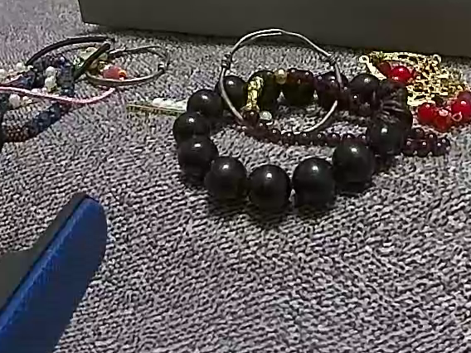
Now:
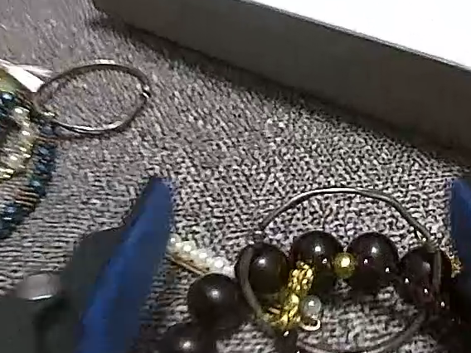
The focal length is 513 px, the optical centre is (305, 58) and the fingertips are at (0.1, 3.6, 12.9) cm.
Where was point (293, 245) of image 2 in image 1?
[249, 78]
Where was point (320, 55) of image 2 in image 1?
[250, 2]
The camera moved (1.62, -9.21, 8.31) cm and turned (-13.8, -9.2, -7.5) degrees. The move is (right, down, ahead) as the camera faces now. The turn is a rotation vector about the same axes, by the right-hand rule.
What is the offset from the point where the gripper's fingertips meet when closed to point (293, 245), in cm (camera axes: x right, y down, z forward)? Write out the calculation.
In image 1: (249, 78)
Lens distortion: small
With the camera's turn undone = (249, 78) rotated by (13.8, 9.2, 7.5) degrees = (338, -49)
Disparity in y = -49 − 245 = -294 px
Pixels from centre = -49 − 58 = -107 px
Depth = (focal length × move down − pixels from centre × move ahead) / disparity = (513 × (-9.21) − (-107) × 8.31) / (-294) = (-4724.73 − (-889.17)) / (-294) = -3835.56 / (-294) = 13.0 cm
Right of the camera ≈ -0.3 cm
Down from the camera ≈ 5.0 cm
From the fingertips = (right, down, depth) − fingertips = (-0.3, 5.0, 13.0) − (0.1, 3.6, 12.9) = (-0.4, 1.4, 0.1) cm
If I closed now, would that point be between the fingertips? maybe
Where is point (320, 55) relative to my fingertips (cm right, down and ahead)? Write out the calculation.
In image 1: (250, 2)
Lens distortion: small
With the camera's turn undone = (250, 2) rotated by (13.8, 9.2, 7.5) degrees = (349, -130)
Disparity in y = -130 − 55 = -185 px
Pixels from centre = -130 − 58 = -188 px
Depth = (focal length × move down − pixels from centre × move ahead) / disparity = (513 × (-9.21) − (-188) × 8.31) / (-185) = (-4724.73 − (-1562.28)) / (-185) = -3162.45 / (-185) = 17.1 cm
Right of the camera = (x − centre x) × depth / focal length = (320 − 305) × 17.1 / 513 = 0.5 cm
Down from the camera = (y − centre y) × depth / focal length = (55 − 58) × 17.1 / 513 = -0.1 cm
From the fingertips = (right, down, depth) − fingertips = (0.5, -0.1, 17.1) − (0.1, 3.6, 12.9) = (0.4, -3.7, 4.2) cm
If I closed now, would that point be between the fingertips? no
